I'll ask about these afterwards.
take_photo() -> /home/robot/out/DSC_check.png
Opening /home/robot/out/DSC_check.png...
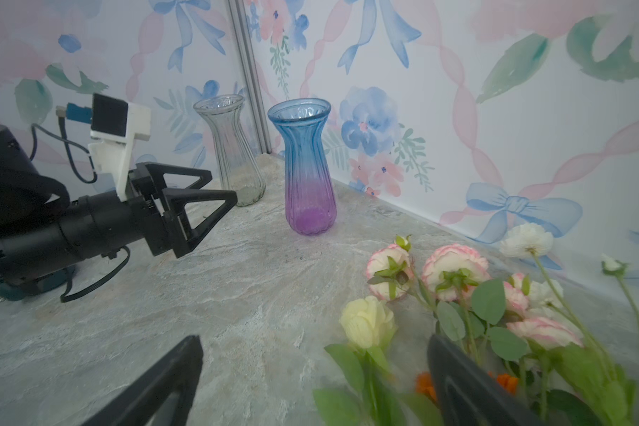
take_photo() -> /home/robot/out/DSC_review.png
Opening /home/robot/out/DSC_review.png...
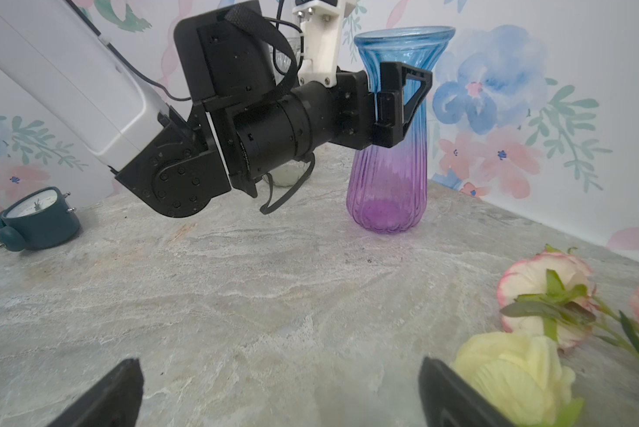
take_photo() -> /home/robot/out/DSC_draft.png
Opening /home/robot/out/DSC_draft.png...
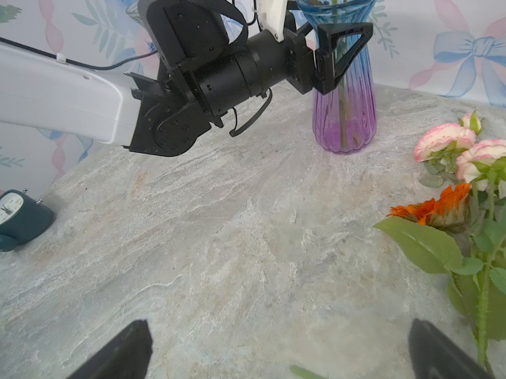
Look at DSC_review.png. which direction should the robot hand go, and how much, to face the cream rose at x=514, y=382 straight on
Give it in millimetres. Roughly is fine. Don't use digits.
right one hundred fifty-eight millimetres, down ninety-seven millimetres

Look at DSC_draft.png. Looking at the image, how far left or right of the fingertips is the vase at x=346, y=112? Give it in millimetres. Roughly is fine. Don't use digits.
right one hundred five millimetres

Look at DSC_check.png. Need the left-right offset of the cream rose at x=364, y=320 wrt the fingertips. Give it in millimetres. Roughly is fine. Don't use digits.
right sixty-four millimetres

